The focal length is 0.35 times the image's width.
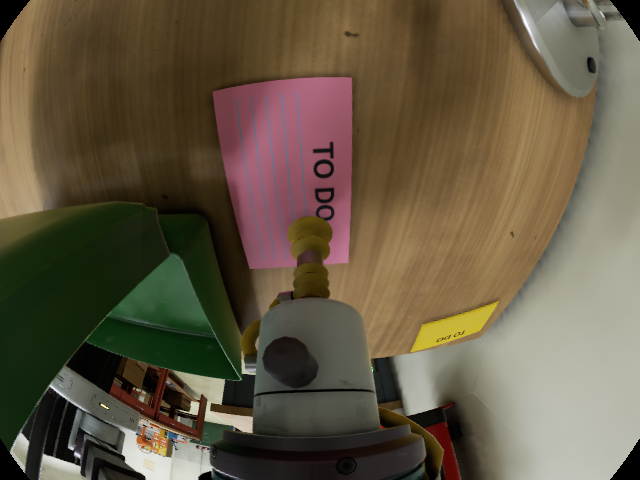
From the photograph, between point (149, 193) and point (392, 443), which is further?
point (149, 193)

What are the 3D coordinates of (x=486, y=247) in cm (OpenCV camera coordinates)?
(16.1, 0.7, 17.9)

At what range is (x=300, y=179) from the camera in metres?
0.132

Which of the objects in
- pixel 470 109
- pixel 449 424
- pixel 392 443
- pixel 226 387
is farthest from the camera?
pixel 226 387

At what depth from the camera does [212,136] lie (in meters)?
0.113

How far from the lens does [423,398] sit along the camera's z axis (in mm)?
474

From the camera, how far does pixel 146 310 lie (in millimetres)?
196

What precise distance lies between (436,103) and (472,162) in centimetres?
5.2

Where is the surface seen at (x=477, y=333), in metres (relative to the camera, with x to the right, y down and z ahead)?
(0.260, 0.154, 0.289)

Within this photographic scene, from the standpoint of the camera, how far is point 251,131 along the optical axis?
0.369ft

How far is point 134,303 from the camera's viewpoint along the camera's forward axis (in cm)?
18.9

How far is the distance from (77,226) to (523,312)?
1.481 ft

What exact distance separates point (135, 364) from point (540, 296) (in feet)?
9.775

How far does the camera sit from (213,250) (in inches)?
6.00

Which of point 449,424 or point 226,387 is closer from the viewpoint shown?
point 449,424

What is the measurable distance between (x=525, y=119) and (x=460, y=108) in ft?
0.237

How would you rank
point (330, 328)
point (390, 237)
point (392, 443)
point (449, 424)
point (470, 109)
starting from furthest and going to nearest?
point (449, 424) → point (390, 237) → point (470, 109) → point (330, 328) → point (392, 443)

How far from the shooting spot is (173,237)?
107mm

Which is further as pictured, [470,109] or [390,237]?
[390,237]

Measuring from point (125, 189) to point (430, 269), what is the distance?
0.858 ft

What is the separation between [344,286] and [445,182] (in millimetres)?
116

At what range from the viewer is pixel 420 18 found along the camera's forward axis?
0.076m

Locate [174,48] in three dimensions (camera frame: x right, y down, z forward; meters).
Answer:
(-0.083, -0.110, 0.077)
